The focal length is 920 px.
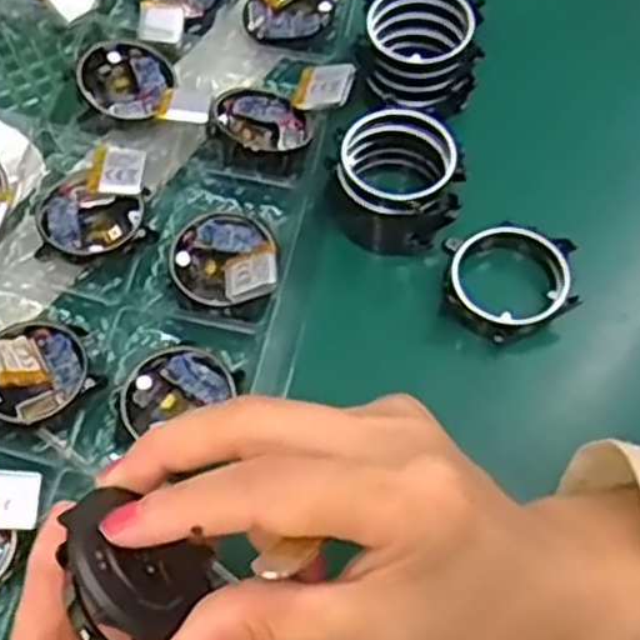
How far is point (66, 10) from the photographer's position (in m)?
0.430

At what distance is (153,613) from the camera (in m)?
0.223

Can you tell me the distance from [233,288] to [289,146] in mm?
80

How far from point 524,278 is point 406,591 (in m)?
0.194

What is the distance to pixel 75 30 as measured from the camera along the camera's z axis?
16.82 inches

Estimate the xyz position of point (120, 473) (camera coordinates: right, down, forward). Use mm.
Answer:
(-54, 42, 244)

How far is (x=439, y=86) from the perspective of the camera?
0.404 m

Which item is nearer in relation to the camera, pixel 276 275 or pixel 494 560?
pixel 494 560

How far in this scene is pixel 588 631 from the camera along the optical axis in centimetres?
25.1

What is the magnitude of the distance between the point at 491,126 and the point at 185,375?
345 millimetres

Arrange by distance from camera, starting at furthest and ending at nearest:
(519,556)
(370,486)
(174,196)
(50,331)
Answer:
(174,196) → (50,331) → (519,556) → (370,486)

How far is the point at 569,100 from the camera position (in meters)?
0.580

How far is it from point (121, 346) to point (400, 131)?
0.475ft

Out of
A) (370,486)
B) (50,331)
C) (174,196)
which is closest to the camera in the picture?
(370,486)

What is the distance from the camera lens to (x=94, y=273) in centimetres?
37.8

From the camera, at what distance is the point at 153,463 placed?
0.792 ft

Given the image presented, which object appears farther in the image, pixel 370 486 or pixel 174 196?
pixel 174 196

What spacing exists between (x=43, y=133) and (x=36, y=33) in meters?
0.067

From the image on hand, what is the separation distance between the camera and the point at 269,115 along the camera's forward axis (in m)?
0.409

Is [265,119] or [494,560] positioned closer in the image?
[494,560]

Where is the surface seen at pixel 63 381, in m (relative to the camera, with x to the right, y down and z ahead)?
(-0.099, 0.024, 0.345)

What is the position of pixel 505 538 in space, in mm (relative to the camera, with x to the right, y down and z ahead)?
(47, 56, 237)

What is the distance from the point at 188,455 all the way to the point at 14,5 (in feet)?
0.973
